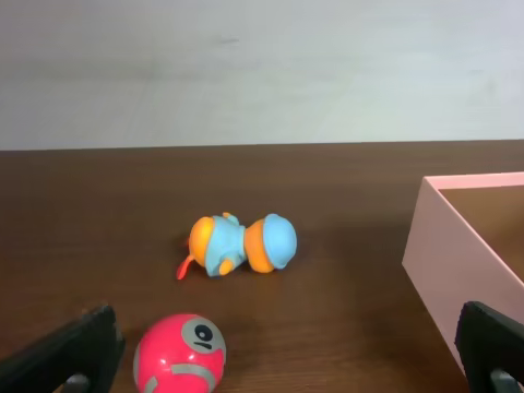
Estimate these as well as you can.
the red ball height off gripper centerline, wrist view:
11 cm down
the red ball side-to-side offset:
7 cm to the left
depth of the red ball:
21 cm
